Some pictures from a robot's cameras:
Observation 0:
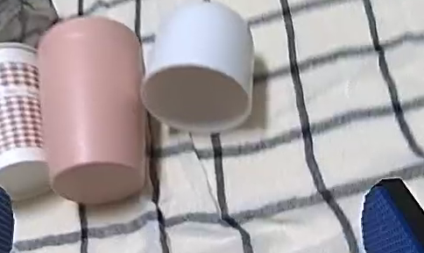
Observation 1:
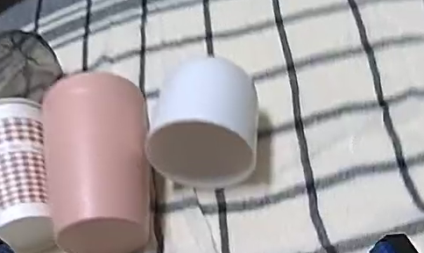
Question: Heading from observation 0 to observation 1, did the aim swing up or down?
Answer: up

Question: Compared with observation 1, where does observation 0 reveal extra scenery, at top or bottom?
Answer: bottom

